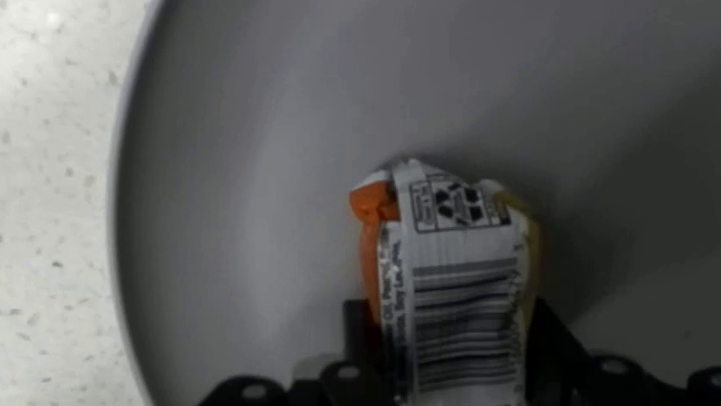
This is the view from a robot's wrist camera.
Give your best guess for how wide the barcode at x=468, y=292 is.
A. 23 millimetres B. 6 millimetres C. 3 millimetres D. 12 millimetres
A

